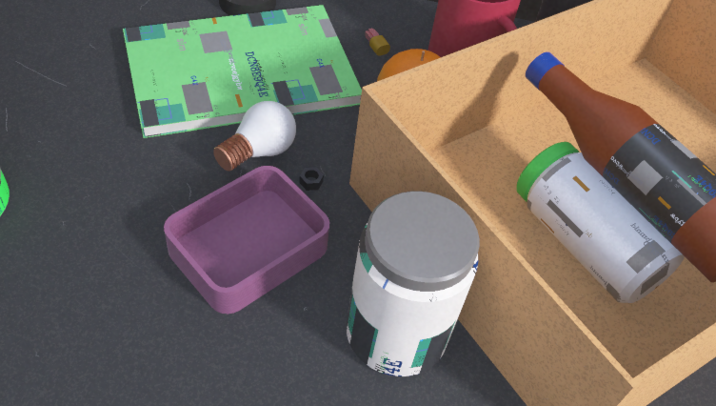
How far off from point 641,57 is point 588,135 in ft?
0.96

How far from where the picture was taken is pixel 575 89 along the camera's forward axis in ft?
2.05

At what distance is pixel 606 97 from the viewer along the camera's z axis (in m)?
0.61

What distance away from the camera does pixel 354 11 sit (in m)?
0.85

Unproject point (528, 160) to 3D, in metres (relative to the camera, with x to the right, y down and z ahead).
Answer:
(0.167, -0.041, 0.724)

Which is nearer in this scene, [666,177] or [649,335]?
[666,177]

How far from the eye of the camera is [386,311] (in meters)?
0.50

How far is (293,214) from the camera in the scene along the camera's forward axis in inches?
25.76

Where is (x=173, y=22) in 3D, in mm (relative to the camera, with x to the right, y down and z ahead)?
(-203, -199, 811)

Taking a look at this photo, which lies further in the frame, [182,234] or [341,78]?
[341,78]

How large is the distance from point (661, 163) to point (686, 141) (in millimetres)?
227

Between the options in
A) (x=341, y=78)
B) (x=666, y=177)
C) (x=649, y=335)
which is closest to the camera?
(x=666, y=177)

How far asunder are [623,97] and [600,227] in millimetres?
252

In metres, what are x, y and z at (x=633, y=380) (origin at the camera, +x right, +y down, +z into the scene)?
(0.168, 0.108, 0.451)

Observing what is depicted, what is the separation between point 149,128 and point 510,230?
34.9cm

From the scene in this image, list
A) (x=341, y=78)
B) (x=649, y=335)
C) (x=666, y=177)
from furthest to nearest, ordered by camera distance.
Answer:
(x=341, y=78)
(x=649, y=335)
(x=666, y=177)

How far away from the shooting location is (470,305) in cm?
57.9

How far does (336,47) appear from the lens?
2.585 ft

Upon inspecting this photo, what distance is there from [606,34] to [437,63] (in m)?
0.23

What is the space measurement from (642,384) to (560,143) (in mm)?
249

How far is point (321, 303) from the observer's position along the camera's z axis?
1.978 feet

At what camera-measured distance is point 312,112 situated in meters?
0.74
